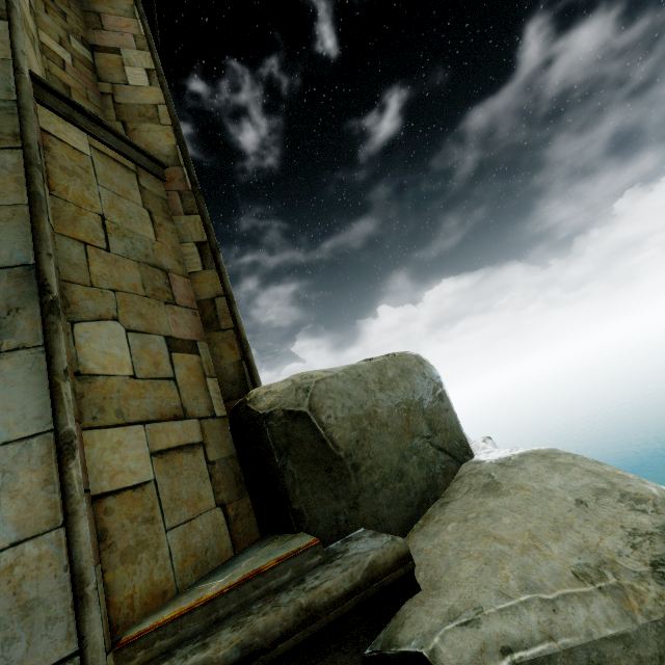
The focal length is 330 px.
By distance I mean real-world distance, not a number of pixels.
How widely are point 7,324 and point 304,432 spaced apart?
6.94ft

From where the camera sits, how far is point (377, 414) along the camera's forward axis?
3080 mm

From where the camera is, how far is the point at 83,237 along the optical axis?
2912 millimetres

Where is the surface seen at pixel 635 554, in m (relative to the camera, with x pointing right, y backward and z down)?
(1.68, -1.85, 1.23)

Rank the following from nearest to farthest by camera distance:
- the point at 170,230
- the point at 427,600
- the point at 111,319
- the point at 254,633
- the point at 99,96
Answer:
the point at 254,633 < the point at 427,600 < the point at 111,319 < the point at 170,230 < the point at 99,96

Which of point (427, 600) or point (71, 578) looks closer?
point (71, 578)

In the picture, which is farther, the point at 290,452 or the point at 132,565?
the point at 290,452

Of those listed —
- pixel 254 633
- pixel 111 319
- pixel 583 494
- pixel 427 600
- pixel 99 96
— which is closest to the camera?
pixel 254 633

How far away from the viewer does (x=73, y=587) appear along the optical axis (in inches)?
66.0

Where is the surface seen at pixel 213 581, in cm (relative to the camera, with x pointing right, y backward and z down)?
(-79, -220, 165)

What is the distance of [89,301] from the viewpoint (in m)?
2.68

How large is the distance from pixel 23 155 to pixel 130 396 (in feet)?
6.68

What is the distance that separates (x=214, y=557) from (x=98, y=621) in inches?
40.1

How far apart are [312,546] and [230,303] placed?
2.66m

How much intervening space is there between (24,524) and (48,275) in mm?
1510

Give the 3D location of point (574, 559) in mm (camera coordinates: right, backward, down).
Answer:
(1372, -1889, 1290)

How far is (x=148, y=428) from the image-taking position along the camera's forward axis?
2.62 metres

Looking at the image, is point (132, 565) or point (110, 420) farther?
point (110, 420)

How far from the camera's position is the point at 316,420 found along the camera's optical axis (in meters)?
2.74

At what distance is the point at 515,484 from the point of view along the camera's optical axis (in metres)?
2.68

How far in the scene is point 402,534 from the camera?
280 centimetres

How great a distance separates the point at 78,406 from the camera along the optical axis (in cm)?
225

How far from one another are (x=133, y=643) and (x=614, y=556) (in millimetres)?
2693
